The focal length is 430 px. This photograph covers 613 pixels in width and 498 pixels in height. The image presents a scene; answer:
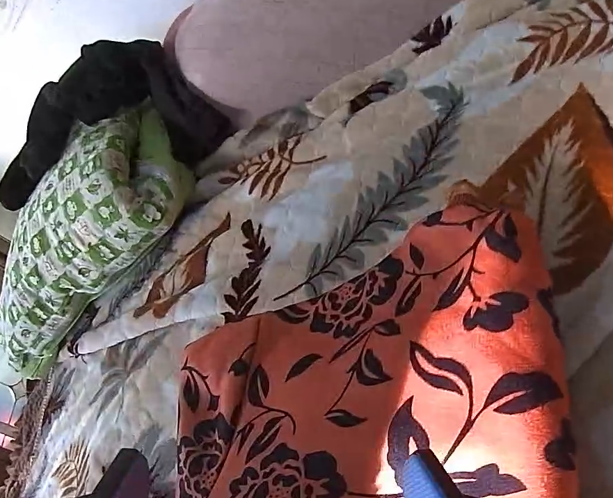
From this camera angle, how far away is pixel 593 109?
24.3 centimetres

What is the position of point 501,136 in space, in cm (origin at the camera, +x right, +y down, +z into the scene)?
(14.5, -9.0, 29.2)

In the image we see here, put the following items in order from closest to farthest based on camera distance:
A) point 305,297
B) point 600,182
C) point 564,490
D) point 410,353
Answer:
point 564,490, point 410,353, point 600,182, point 305,297

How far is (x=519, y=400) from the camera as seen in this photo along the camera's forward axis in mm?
144

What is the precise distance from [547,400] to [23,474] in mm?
806

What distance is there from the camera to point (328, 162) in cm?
41.8

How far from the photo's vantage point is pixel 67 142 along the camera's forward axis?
23.43 inches

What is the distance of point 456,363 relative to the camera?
0.560ft

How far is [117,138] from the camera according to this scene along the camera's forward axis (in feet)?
1.805

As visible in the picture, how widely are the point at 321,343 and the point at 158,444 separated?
230mm

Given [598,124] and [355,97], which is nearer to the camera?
[598,124]

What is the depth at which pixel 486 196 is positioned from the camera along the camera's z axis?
0.275m

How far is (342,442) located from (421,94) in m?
0.316

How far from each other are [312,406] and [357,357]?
34 mm

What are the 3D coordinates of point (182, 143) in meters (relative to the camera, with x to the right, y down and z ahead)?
(-0.166, -0.150, 0.563)

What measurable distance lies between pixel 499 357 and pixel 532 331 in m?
0.018

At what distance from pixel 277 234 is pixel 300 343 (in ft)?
0.565

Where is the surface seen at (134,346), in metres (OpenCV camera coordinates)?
(-0.217, 0.118, 0.500)

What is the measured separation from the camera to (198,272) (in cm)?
46.4

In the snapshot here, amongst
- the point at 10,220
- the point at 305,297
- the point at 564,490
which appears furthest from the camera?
the point at 10,220

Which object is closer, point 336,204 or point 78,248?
point 336,204

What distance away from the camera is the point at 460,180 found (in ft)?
0.972
